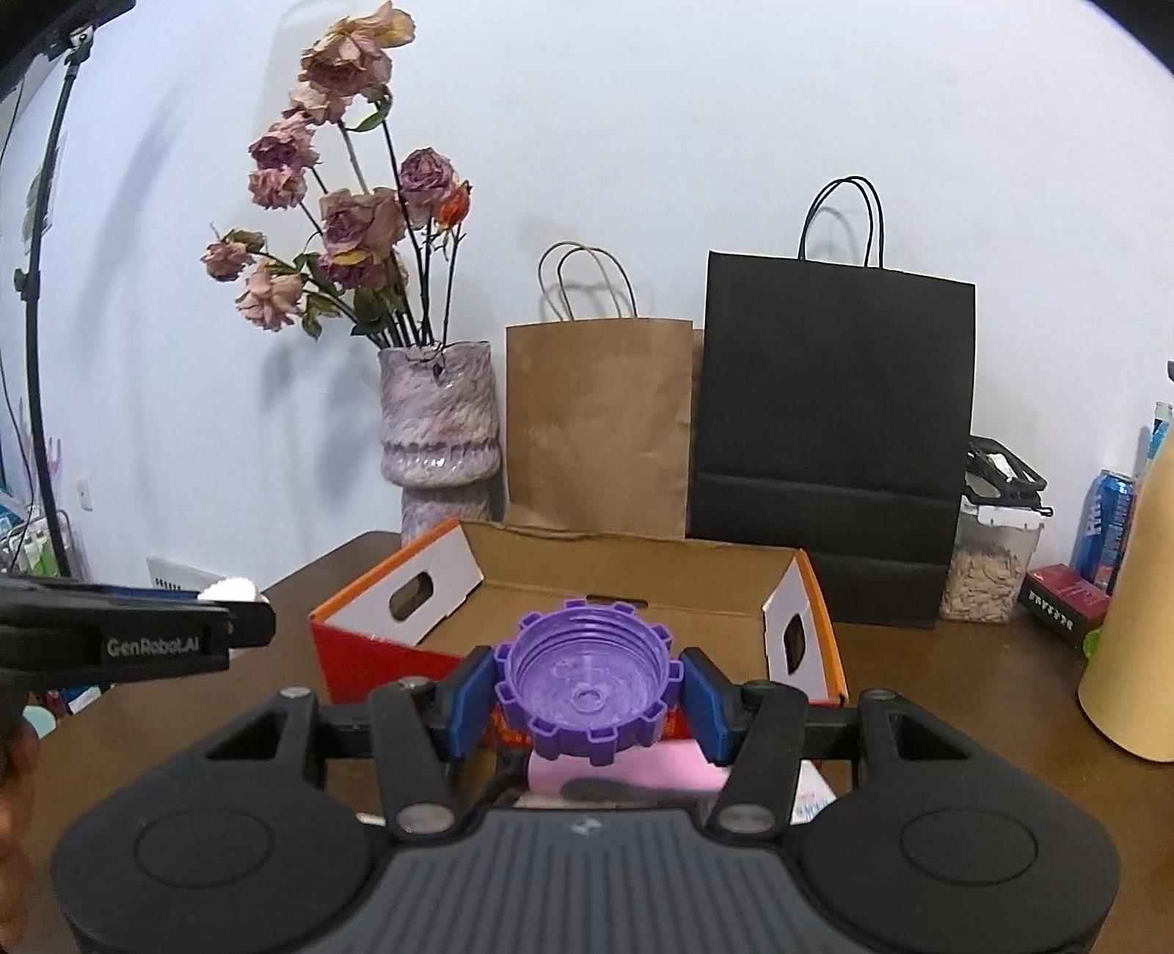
Can I get the width of the purple cap? Report lengths in centimeters.
=> Approximately 4.3 centimeters
What depth would a depth sensor at the camera report for the purple cap? Report lengths in centimeters.
=> Approximately 14.0 centimeters
What distance is the black paper bag from the camera at? Report lengths in centimeters.
=> Approximately 42.2 centimeters
